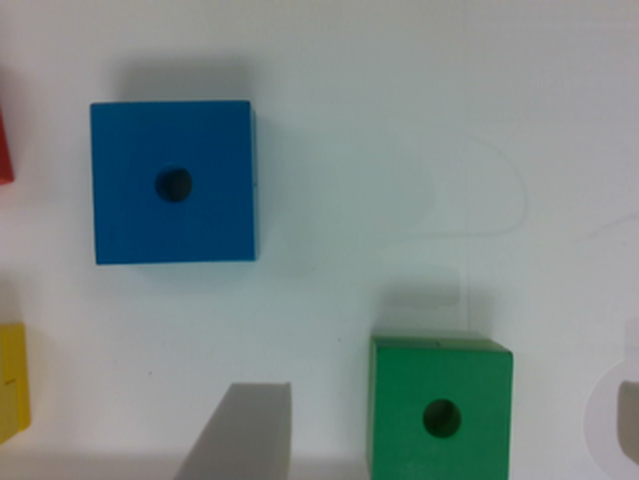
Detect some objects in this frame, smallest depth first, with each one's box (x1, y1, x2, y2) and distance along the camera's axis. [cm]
yellow block: [0, 324, 30, 444], 28.1 cm
blue cube: [90, 102, 258, 264], 28.3 cm
green cube: [369, 338, 513, 480], 28.7 cm
red block: [0, 114, 14, 184], 28.8 cm

